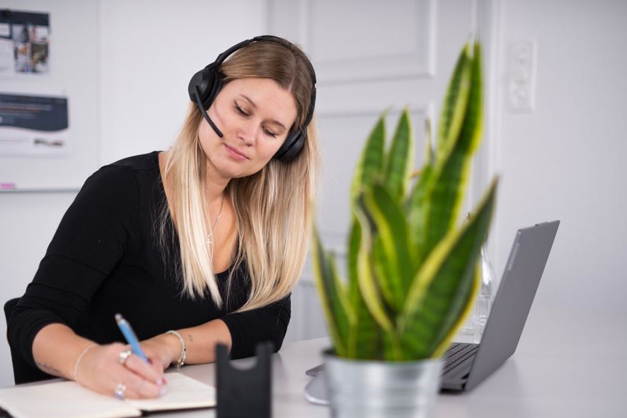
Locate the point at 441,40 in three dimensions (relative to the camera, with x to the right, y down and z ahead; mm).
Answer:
(476, -623, 2612)

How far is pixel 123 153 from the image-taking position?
2824 millimetres

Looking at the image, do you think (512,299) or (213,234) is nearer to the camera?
(512,299)

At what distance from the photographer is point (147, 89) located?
289 cm

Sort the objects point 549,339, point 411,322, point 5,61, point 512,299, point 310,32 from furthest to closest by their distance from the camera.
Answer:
1. point 310,32
2. point 5,61
3. point 549,339
4. point 512,299
5. point 411,322

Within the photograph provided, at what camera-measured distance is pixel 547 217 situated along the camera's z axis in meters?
2.37

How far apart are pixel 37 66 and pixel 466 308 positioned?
237 centimetres

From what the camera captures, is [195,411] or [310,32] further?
[310,32]

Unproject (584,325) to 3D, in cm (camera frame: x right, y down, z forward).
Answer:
(63, 27, 164)

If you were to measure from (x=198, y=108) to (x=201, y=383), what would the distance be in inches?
28.2

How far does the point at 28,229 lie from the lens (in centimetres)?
264

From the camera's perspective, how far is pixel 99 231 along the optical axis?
133 cm

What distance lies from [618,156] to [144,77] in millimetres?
1824

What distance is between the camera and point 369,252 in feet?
2.02

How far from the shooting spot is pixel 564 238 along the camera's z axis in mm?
2335

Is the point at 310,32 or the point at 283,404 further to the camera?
the point at 310,32

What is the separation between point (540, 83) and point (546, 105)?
76 millimetres

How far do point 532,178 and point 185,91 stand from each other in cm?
148

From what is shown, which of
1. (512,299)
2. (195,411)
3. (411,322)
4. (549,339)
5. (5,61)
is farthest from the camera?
(5,61)

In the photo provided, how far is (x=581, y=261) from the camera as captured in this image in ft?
7.57

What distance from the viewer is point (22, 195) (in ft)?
8.57

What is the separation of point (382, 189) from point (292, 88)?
3.21ft

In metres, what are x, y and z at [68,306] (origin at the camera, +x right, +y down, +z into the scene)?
(-0.44, 0.18, 1.26)
